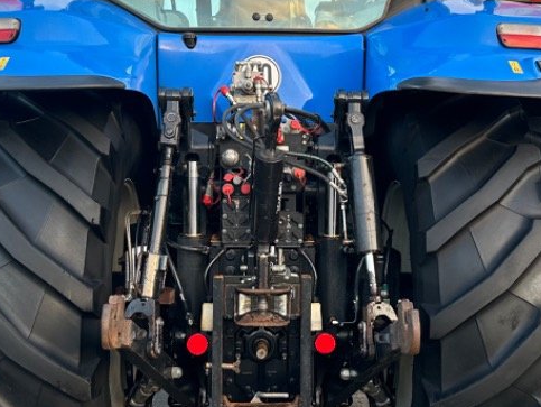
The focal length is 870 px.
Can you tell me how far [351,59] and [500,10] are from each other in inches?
20.8

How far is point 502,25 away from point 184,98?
1.03 meters

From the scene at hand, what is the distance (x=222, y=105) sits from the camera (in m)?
2.86

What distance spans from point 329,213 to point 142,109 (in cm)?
72

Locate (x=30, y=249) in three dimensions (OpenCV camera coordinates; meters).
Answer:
(-0.66, 0.12, 2.40)

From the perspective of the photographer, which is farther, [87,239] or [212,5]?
[212,5]

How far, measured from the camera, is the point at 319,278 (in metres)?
2.76

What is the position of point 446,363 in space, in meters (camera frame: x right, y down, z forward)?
(0.49, 0.44, 2.43)

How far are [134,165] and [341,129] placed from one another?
27.7 inches

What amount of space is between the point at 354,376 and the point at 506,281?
2.06 ft

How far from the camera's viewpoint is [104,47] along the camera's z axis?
2638 millimetres

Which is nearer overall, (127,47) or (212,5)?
(127,47)

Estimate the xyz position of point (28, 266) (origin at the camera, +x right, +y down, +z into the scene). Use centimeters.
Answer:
(-66, 17, 238)

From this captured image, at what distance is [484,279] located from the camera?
2387 millimetres

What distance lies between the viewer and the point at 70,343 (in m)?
2.45

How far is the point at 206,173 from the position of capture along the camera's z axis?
287cm

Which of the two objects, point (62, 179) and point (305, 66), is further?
point (305, 66)

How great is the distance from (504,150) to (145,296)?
1.13 meters

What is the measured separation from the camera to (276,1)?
3208 mm

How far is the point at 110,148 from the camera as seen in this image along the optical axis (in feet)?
8.58

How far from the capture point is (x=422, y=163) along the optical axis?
2517 millimetres
